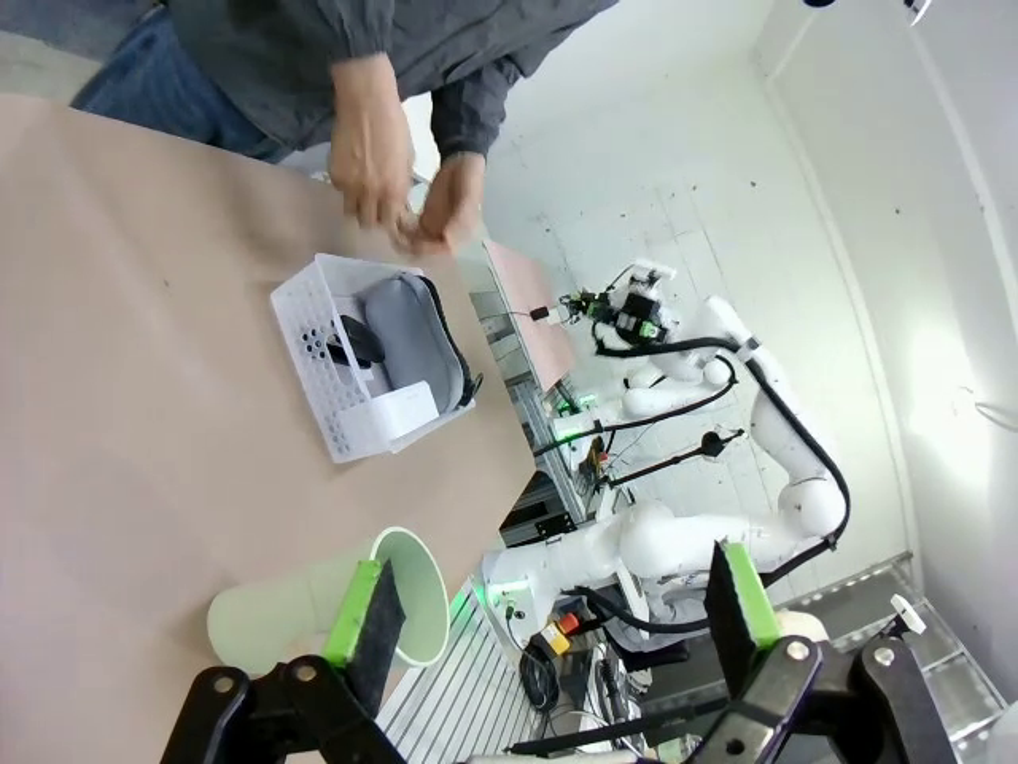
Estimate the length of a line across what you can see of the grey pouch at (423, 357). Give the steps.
Real size ~ 18.8 cm
Opposite edges: (387, 281), (450, 411)
Size in the image = sqrt((450 - 387)**2 + (411 - 281)**2) = 144 px
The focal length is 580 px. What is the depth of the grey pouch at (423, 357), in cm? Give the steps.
Depth = focal length * real size / size in the image = 580 * 18.8 / 144 = 75.7 cm
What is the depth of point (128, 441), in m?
0.342
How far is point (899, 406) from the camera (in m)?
2.759
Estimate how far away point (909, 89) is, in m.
1.525
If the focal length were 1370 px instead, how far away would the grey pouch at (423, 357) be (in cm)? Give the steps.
Depth = focal length * real size / size in the image = 1370 * 18.8 / 144 = 178.9 cm
